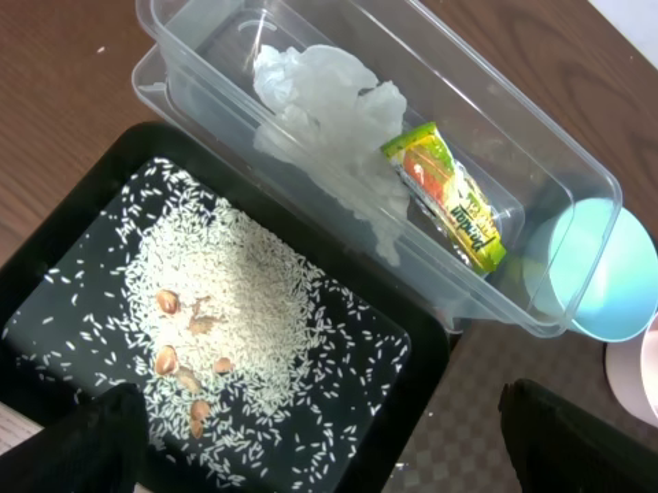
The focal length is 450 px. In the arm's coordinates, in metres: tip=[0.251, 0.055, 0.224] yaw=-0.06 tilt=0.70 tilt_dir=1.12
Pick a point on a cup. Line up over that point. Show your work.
Cup: at (614, 312)
Where the gripper would land: (216, 352)
Offset right in the image ≈ 0.334 m
Offset up in the image ≈ 0.034 m
Image right, in the arm's axes = (cos(yaw), sin(yaw)) = (cos(-0.06), sin(-0.06)) = (0.998, -0.060)
Image up, in the arm's axes = (-sin(yaw), cos(yaw)) = (0.060, 0.998)
Move = offset right * image right + offset up * image up = 0.334 * (0.998, -0.060) + 0.034 * (0.060, 0.998) = (0.335, 0.014) m
New position = tip + move = (0.251, 0.055) + (0.335, 0.014) = (0.586, 0.069) m
Distance to move = sqrt(0.335^2 + 0.014^2) = 0.335 m
Lined up before moving (within 0.02 m)? 0.335 >= 0.02, so no
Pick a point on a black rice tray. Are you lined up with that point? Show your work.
Black rice tray: at (51, 337)
Where the gripper would land: (216, 352)
Offset right in the image ≈ -0.106 m
Offset up in the image ≈ 0.009 m
Image right, in the arm's axes = (cos(yaw), sin(yaw)) = (cos(-0.06), sin(-0.06)) = (0.998, -0.060)
Image up, in the arm's axes = (-sin(yaw), cos(yaw)) = (0.060, 0.998)
Move = offset right * image right + offset up * image up = -0.106 * (0.998, -0.060) + 0.009 * (0.060, 0.998) = (-0.105, 0.015) m
New position = tip + move = (0.251, 0.055) + (-0.105, 0.015) = (0.146, 0.070) m
Distance to move = sqrt((-0.105)^2 + 0.015^2) = 0.106 m
Lined up (within 0.02 m)? 0.106 >= 0.02, so no
